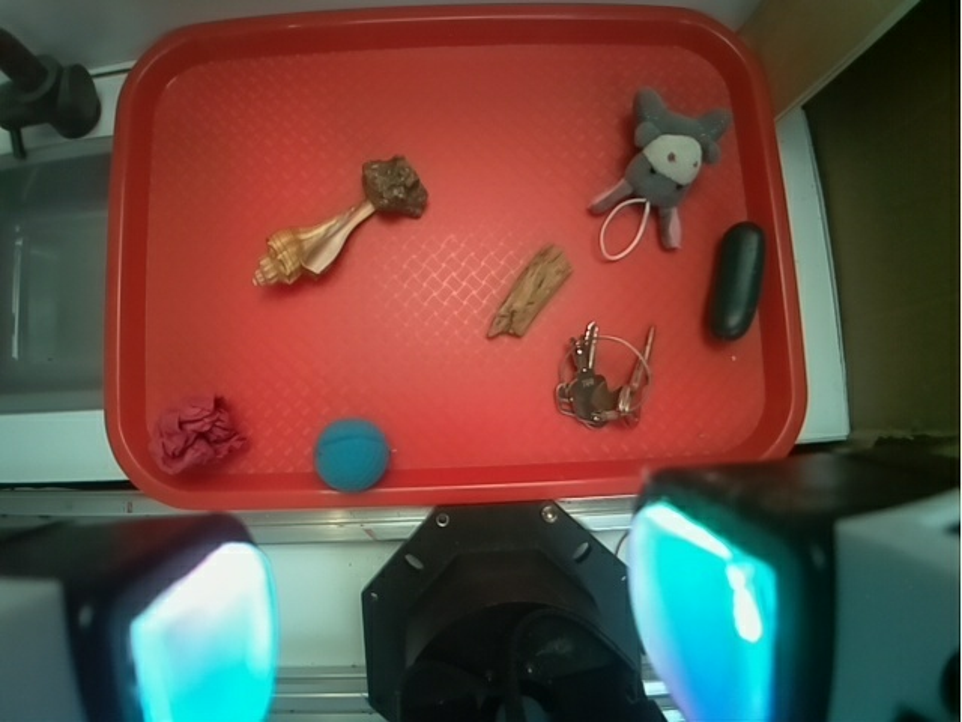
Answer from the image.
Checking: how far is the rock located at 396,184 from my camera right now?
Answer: About 27.7 centimetres.
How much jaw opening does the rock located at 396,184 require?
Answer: About 3.5 centimetres.
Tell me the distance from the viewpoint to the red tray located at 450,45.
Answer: That's 30.4 centimetres.
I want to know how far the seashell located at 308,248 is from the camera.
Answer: The camera is 27.8 centimetres from the seashell located at 308,248.
